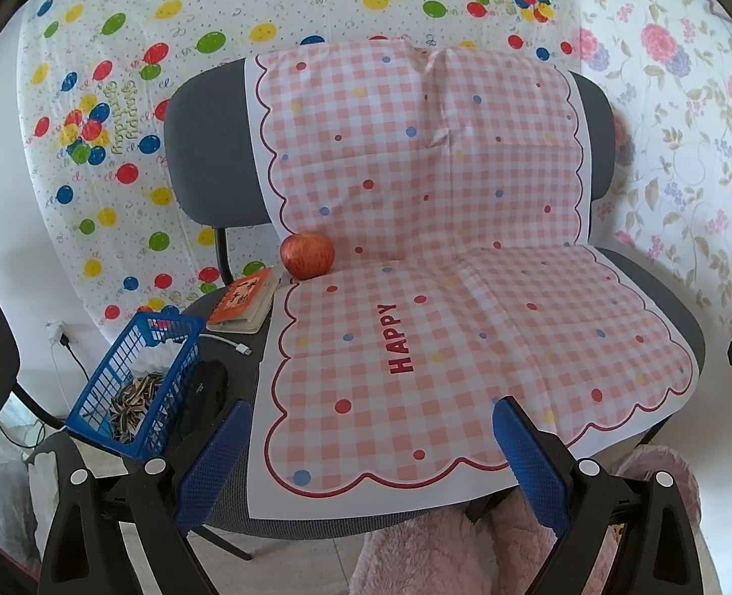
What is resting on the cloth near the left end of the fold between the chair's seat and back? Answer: It is a red apple.
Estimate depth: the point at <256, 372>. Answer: 12.4 inches
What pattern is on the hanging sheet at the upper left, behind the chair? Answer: Colourful balloons
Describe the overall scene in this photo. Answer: A dark padded seat is draped with a pink and white checked cloth, with an apple, a book and a blue basket along its left side. Patterned sheets hang behind it, and something pink and fluffy is on the floor below. The gripper's two dark fingers with blue pads reach in from the bottom.
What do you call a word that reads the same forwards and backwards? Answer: A palindrome
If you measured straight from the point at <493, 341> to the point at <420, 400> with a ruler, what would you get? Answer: 4.4 inches
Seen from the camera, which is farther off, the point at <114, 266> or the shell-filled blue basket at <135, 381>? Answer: the point at <114, 266>
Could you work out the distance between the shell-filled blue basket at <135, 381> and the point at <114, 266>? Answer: 18.0 inches
